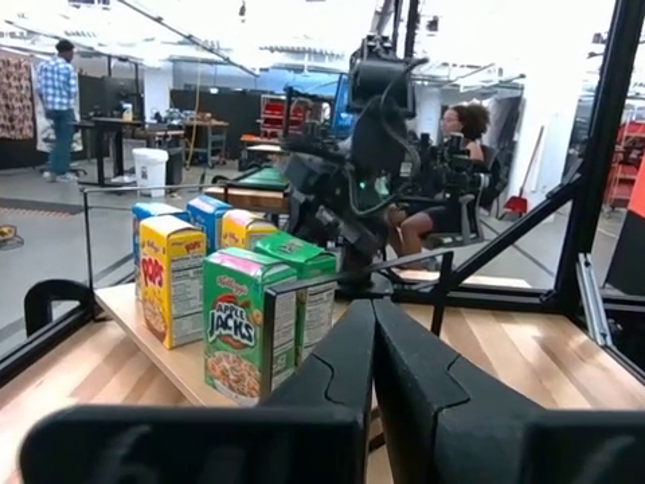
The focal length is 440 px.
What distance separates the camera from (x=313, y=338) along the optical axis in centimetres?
39.7

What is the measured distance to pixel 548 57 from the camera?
15.309ft

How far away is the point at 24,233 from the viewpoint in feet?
11.85

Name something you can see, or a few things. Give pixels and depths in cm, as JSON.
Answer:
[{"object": "boxes", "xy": [250, 335], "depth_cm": 35.3}, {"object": "table", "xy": [109, 123], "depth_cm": 483.0}]

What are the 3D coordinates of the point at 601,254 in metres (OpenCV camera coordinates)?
(2.431, 0.112, 3.690)

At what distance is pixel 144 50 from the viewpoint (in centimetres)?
492.3

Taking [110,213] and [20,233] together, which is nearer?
[20,233]

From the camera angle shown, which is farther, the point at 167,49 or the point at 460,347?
the point at 167,49

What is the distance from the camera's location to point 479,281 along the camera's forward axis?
2.771 ft

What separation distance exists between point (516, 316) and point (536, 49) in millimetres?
4960

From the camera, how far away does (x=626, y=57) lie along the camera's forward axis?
628 millimetres

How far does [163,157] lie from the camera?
15.874 ft

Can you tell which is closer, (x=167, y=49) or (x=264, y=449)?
(x=264, y=449)

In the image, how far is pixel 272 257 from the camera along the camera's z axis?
0.39 metres

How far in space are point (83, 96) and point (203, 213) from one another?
523.9 cm

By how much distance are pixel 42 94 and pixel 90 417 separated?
18.741 feet

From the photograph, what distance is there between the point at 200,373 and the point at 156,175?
4866mm

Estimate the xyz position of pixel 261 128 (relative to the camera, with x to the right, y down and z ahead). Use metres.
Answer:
(-0.678, -1.264, 4.882)
